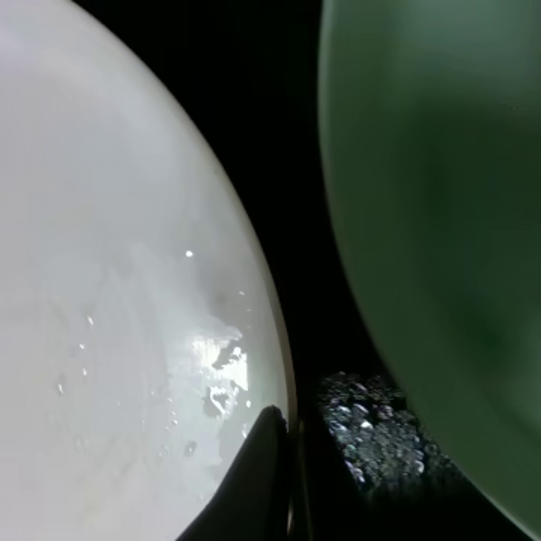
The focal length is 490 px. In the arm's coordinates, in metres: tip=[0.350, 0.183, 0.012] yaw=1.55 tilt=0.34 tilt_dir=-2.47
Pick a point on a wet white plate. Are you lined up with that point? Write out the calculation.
Wet white plate: at (30, 301)
Going straight down, the gripper lands at: (293, 418)
Error right in the image: about -0.067 m
Error up in the image: about 0.023 m
Image right, in the arm's axes = (cos(yaw), sin(yaw)) = (cos(1.55), sin(1.55)) = (0.021, 1.000)
Image up, in the arm's axes = (-sin(yaw), cos(yaw)) = (-1.000, 0.021)
Move = error right * image right + error up * image up = -0.067 * (0.021, 1.000) + 0.023 * (-1.000, 0.021) = (-0.024, -0.067) m
New position = tip + move = (0.350, 0.183) + (-0.024, -0.067) = (0.326, 0.116) m
Length of the move = sqrt((-0.024)^2 + (-0.067)^2) = 0.071 m
Lined up (within 0.02 m)? 0.071 >= 0.02, so no
